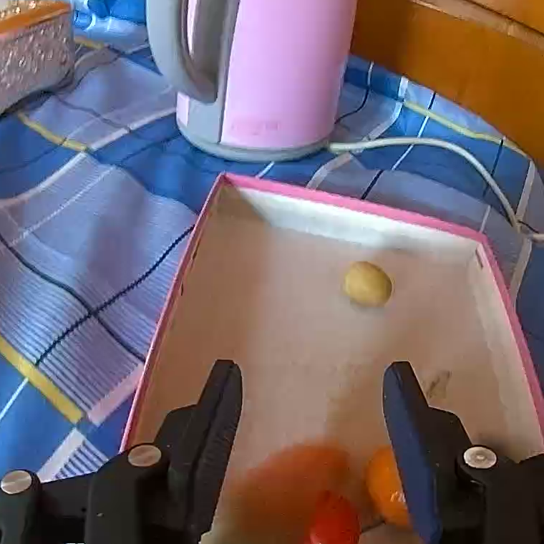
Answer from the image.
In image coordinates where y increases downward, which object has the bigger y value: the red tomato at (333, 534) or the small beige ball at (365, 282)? the red tomato
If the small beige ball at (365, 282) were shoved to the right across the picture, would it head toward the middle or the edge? the edge
